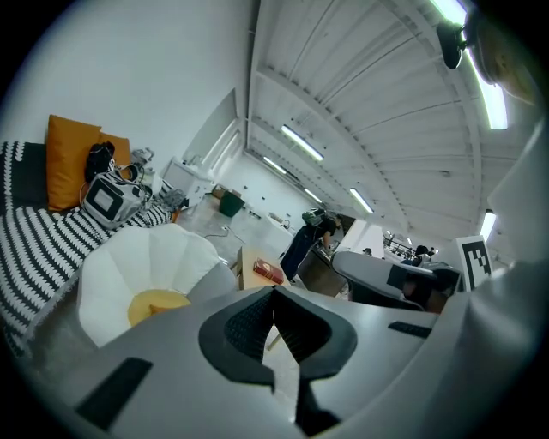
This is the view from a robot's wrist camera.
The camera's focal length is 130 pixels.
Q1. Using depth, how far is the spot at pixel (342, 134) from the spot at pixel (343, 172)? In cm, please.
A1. ~164.7 cm

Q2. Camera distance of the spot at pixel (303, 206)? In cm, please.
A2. 524.7 cm from the camera.

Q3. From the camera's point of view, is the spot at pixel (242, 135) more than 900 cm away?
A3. no

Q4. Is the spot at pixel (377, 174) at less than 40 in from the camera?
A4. no

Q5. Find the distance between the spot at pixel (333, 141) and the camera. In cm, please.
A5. 247.1 cm.

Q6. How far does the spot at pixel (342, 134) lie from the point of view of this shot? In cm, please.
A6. 190.3 cm, roughly.

